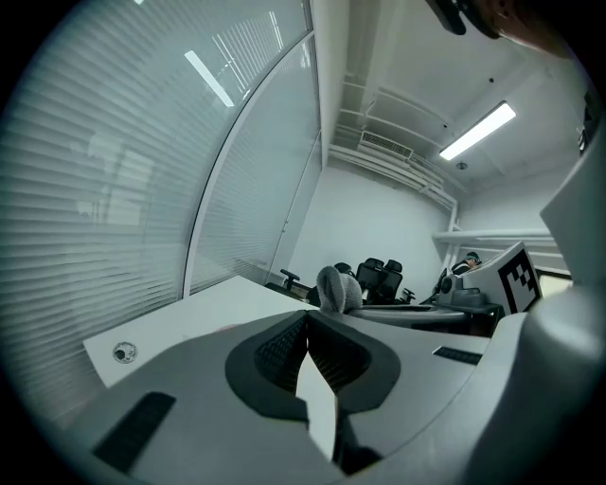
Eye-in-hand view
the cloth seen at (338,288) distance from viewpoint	0.1 m.
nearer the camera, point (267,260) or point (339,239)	Point (267,260).
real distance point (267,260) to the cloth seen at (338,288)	1.3 m.
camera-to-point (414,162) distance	1.9 m.
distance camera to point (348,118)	2.0 m.
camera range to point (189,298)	0.4 m.
